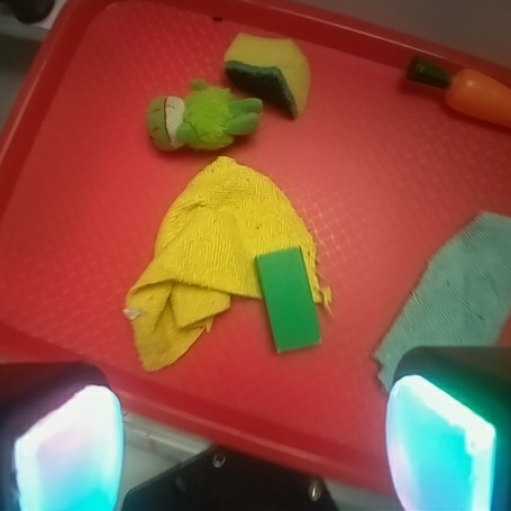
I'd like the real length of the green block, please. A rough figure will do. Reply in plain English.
Around 6cm long.
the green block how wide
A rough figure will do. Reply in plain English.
Close to 3cm.
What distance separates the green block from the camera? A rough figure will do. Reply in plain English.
It's roughly 23cm from the lens.
